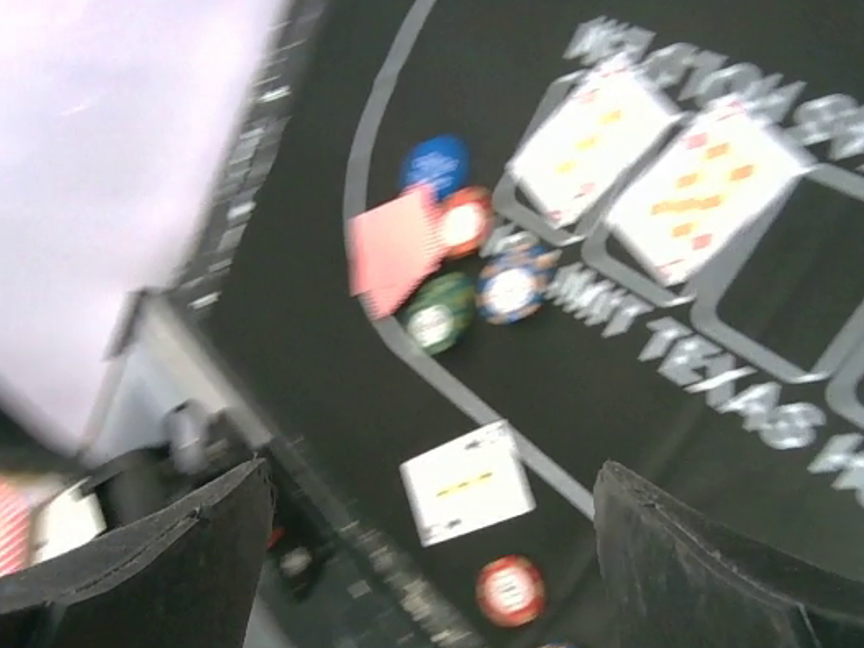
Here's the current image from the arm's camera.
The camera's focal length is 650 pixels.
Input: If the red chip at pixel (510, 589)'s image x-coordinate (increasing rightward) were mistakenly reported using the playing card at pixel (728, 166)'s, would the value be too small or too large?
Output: too large
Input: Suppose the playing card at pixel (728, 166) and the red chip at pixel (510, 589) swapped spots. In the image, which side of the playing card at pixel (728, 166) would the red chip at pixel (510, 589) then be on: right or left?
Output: right
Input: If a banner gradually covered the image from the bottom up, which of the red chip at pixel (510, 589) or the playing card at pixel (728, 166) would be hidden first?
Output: the red chip
